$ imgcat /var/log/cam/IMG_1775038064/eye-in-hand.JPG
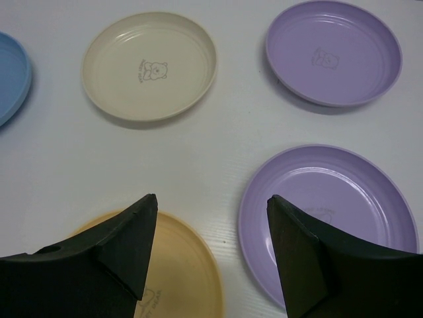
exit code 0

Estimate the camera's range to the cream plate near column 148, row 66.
39.7 cm
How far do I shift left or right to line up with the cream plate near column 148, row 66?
9.7 cm left
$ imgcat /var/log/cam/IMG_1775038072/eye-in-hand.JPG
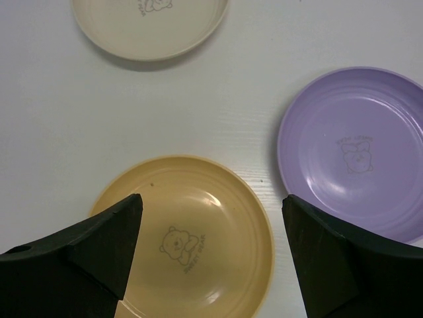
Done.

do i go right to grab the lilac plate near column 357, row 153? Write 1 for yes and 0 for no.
1
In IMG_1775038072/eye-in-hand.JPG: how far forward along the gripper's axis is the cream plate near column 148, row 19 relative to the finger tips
27.6 cm
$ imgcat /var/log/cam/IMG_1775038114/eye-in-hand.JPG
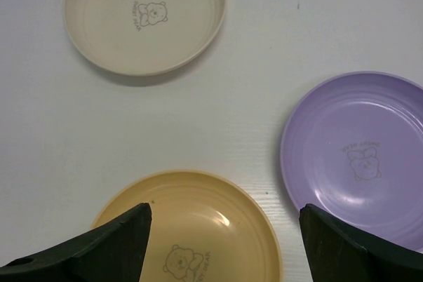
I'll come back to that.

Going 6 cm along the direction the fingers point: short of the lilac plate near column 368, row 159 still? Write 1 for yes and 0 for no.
1
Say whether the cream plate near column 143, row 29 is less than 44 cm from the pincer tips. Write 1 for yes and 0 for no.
1
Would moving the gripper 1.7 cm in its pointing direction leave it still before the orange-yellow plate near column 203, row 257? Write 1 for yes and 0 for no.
1
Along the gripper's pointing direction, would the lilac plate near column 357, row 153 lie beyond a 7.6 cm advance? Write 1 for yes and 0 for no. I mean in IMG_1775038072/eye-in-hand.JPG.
1
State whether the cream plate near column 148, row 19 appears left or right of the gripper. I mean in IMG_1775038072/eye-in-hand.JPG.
left
